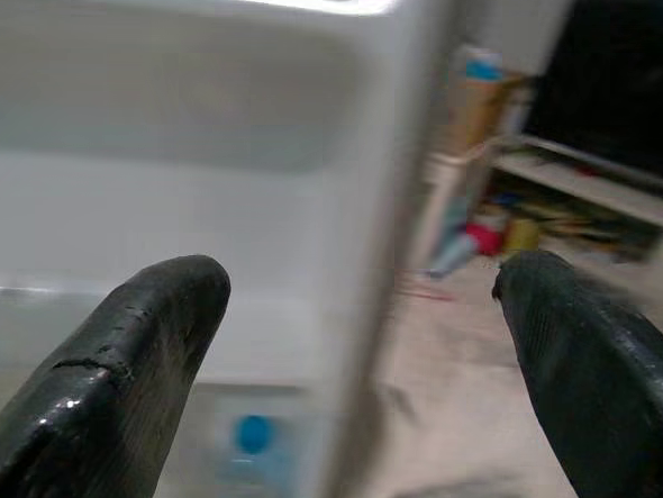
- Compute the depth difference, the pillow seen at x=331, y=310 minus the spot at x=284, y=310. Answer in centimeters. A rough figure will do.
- This photo doesn't show any pillow.
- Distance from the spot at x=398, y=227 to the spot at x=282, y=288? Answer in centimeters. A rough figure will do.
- Close to 12 centimeters.
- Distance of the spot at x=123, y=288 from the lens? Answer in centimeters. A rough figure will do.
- 7 centimeters.
